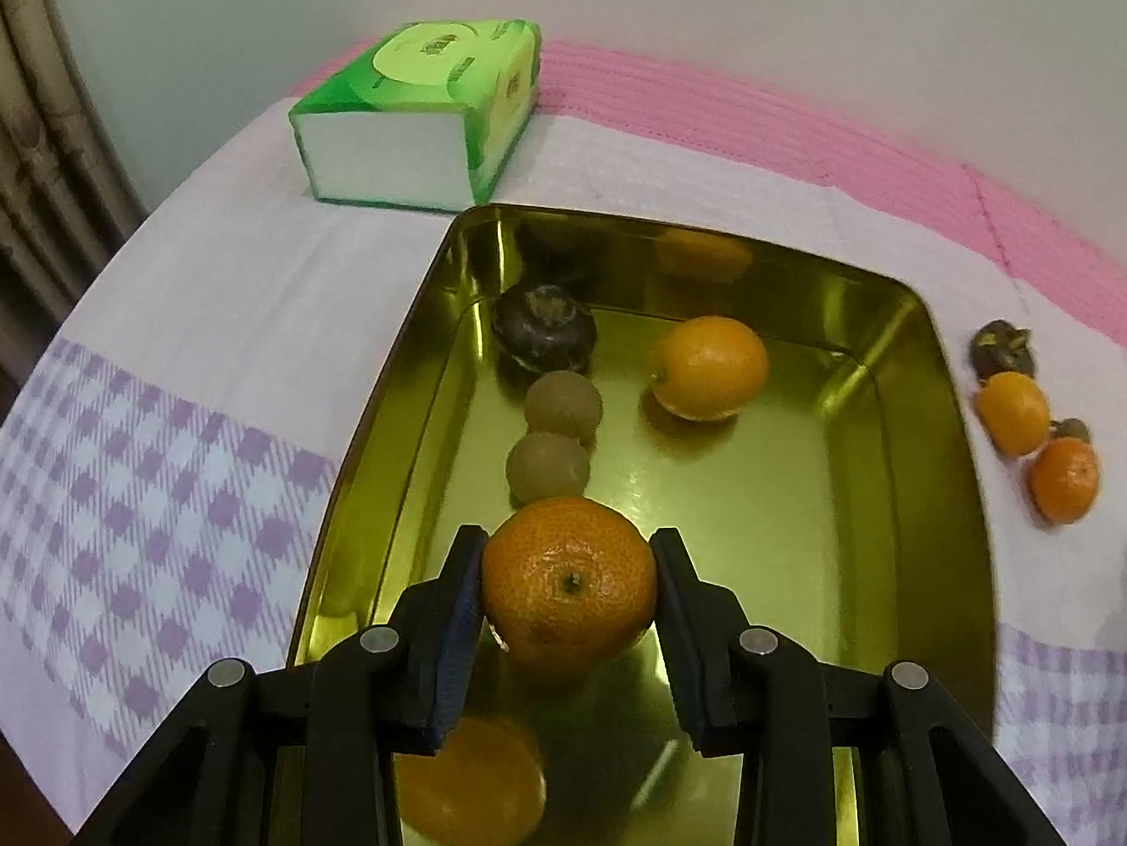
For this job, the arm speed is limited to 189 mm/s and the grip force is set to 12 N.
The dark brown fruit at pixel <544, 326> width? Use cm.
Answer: The breadth of the dark brown fruit at pixel <544, 326> is about 4 centimeters.
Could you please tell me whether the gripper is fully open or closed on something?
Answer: Closed around a fruit
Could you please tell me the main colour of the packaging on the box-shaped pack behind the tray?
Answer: Green
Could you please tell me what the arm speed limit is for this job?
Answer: The arm speed is limited to 189 mm/s.
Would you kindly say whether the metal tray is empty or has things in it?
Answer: It has things in it
